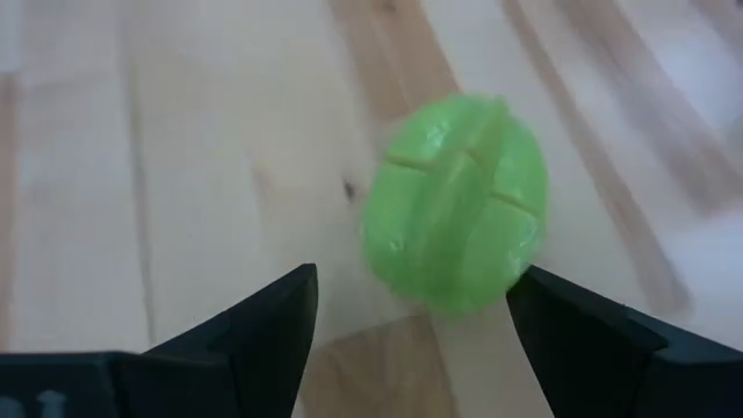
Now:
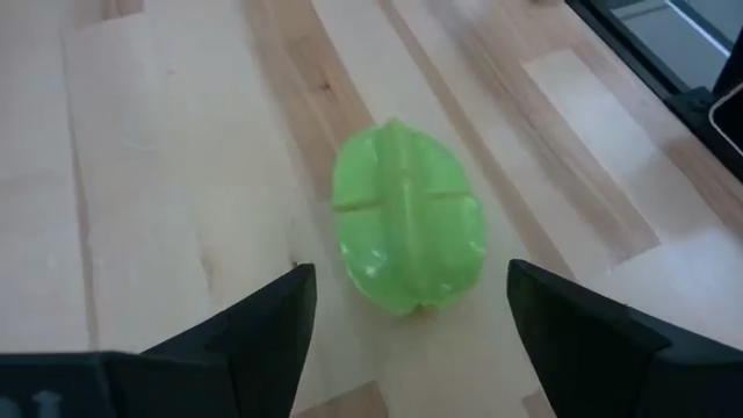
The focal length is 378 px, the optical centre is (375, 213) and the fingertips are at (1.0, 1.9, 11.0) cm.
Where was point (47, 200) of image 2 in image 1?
[97, 104]
